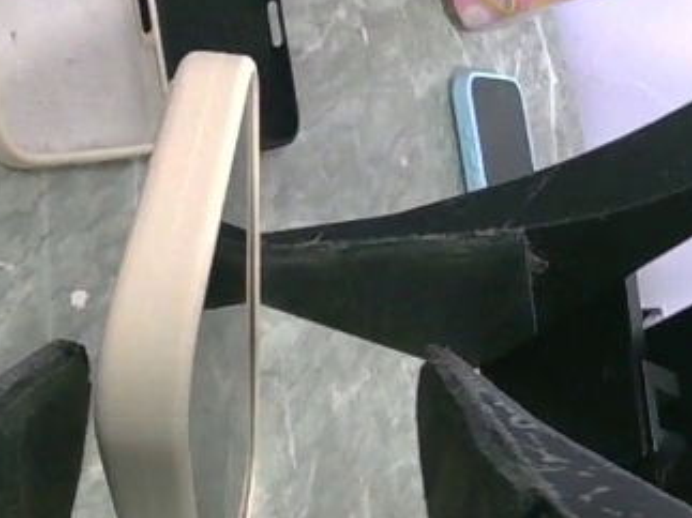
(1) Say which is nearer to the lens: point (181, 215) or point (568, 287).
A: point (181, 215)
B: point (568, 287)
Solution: A
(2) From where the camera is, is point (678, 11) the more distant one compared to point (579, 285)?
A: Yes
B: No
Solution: A
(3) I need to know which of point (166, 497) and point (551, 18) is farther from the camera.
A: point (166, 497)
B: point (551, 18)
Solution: B
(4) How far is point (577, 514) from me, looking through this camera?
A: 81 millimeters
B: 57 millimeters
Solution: A
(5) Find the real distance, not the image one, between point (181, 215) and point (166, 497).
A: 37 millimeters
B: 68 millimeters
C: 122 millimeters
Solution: A
